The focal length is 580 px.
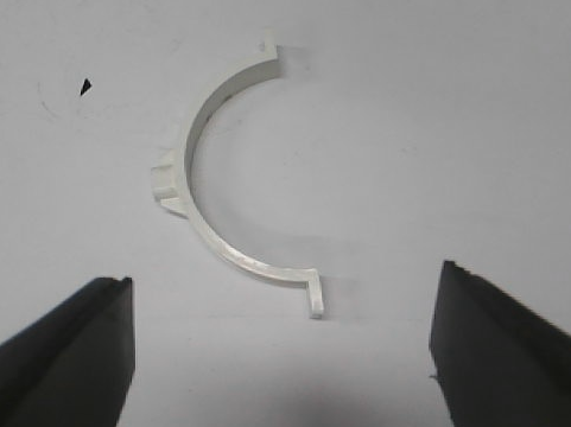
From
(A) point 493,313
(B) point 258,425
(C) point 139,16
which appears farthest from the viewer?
(C) point 139,16

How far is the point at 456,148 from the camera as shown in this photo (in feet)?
1.009

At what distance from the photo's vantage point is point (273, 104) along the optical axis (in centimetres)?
31.4

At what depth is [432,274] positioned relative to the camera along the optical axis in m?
0.290

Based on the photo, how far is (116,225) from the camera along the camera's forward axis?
0.969ft

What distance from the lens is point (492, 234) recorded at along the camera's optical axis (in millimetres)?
295

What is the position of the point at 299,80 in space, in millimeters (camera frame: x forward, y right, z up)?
(318, 8, 74)

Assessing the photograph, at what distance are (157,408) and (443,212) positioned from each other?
0.167 m

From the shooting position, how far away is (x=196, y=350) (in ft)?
0.916

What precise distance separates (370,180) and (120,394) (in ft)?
0.688

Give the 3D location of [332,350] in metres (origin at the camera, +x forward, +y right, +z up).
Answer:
(0.279, 0.022, -0.064)

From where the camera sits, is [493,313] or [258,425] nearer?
[493,313]

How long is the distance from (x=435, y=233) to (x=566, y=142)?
0.290 ft

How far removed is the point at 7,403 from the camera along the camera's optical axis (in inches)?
2.90

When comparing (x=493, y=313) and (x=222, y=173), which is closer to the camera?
(x=493, y=313)

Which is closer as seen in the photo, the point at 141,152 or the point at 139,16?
the point at 141,152

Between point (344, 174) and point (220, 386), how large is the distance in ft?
0.395

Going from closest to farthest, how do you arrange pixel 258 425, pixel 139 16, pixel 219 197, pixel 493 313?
1. pixel 493 313
2. pixel 258 425
3. pixel 219 197
4. pixel 139 16

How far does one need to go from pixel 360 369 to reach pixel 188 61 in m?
0.186

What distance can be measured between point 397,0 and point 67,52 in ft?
0.623

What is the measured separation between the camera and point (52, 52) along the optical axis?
1.054 ft

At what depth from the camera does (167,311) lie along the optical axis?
284mm

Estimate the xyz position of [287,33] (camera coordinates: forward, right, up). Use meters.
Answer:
(0.326, 0.001, 0.102)
